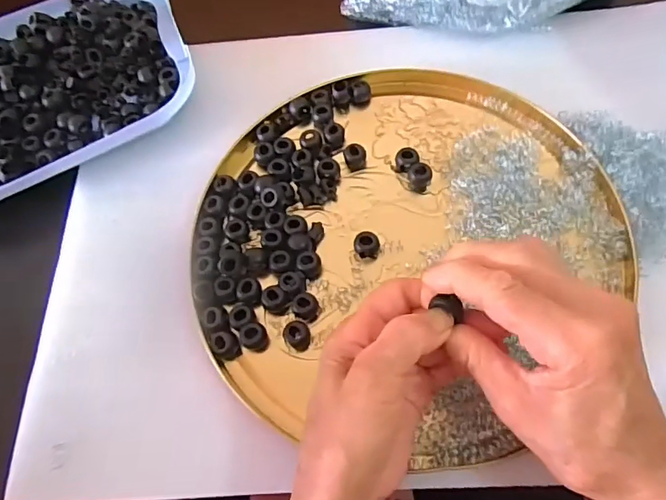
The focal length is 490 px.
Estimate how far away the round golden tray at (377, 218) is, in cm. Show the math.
Endpoints: (191, 271), (638, 271)
Actual span ≈ 31.7 cm
Span in the image = 638 - 191 = 447 px
Depth = focal length * actual span / span in the image = 490 * 31.7 / 447 = 34.7 cm
